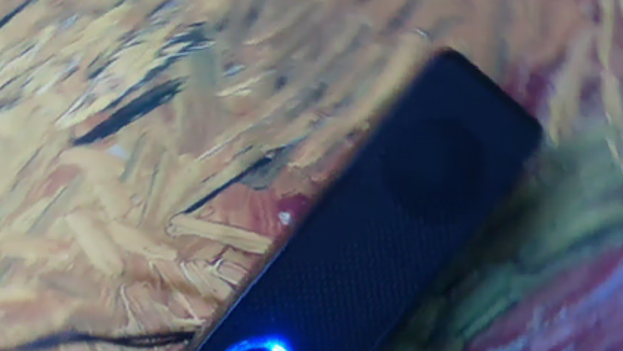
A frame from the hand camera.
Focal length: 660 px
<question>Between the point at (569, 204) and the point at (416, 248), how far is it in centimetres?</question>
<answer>About 10.8 centimetres apart.</answer>
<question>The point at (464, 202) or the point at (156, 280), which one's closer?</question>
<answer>That's the point at (464, 202).</answer>
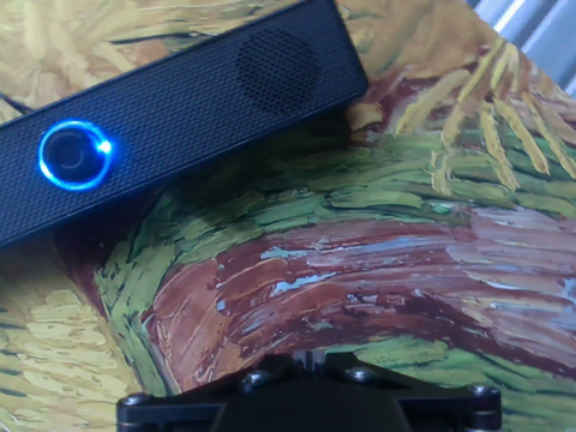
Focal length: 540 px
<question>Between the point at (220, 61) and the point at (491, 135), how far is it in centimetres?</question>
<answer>About 18.0 centimetres apart.</answer>
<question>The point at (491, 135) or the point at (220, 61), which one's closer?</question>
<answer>That's the point at (220, 61).</answer>
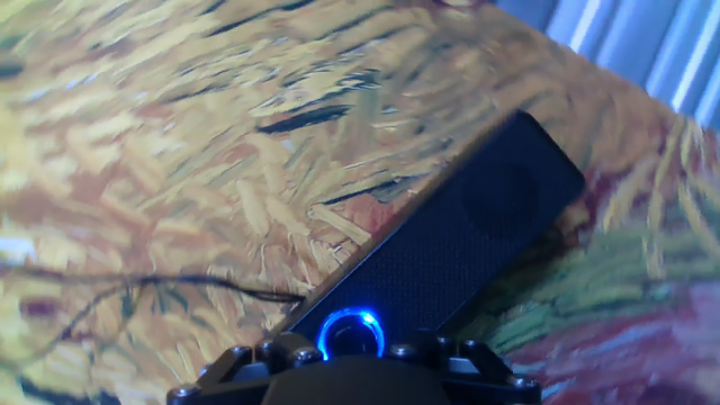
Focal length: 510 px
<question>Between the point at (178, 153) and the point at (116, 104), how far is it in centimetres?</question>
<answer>About 5.0 centimetres apart.</answer>
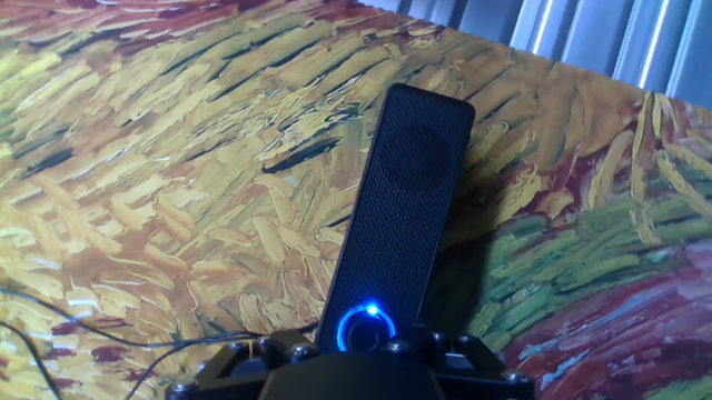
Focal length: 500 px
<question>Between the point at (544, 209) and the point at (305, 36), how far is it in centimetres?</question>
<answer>About 22.0 centimetres apart.</answer>
